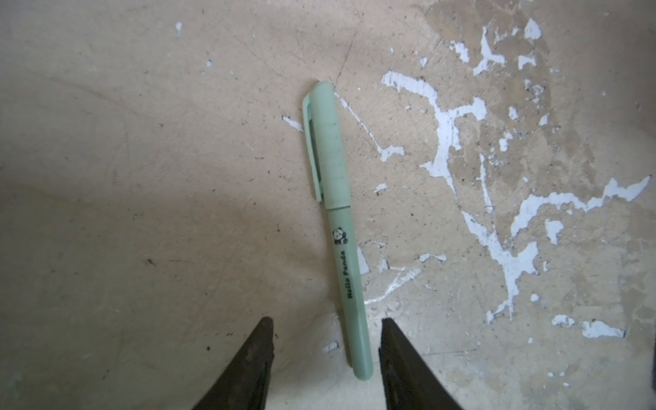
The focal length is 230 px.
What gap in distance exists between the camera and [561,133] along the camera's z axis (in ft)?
0.522

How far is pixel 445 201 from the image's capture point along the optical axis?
136 millimetres

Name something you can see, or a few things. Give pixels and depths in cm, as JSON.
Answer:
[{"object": "pale green pen", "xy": [340, 228], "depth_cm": 11.0}]

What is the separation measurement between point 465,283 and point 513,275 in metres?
0.036

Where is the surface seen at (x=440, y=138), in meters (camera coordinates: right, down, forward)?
(0.068, -0.036, 0.137)

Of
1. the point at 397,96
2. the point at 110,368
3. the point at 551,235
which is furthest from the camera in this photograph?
the point at 551,235

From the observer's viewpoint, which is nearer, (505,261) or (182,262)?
(182,262)

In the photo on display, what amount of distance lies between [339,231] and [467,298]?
9.2cm

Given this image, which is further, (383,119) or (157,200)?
(383,119)

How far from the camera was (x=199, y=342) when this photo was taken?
10.4 cm

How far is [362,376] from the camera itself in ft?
0.369

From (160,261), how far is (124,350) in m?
0.037

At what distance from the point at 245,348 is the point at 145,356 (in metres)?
0.059

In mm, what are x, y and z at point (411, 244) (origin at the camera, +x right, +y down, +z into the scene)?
(48, 22, 130)

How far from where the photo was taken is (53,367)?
3.63 inches

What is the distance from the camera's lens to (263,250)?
112 millimetres

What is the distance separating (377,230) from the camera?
0.126 meters

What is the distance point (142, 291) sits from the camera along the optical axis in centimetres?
10.0
